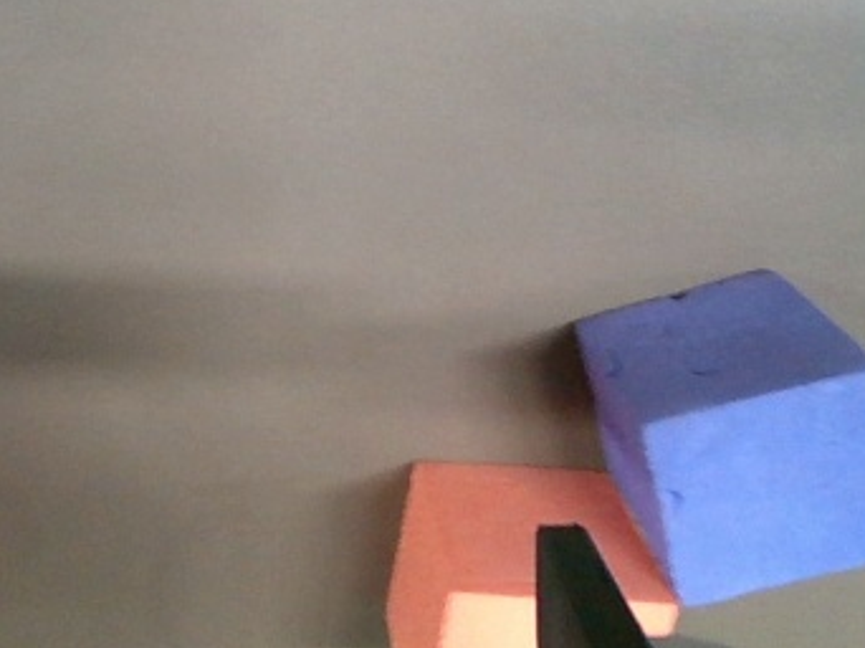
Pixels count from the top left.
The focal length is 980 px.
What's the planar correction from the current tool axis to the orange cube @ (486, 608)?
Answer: 2.0 inches to the right / 2.2 inches down.
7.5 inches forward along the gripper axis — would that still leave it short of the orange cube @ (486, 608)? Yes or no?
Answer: No.
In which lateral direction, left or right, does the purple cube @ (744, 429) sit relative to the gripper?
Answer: Right.
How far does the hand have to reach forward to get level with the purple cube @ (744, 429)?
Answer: 2.8 inches.
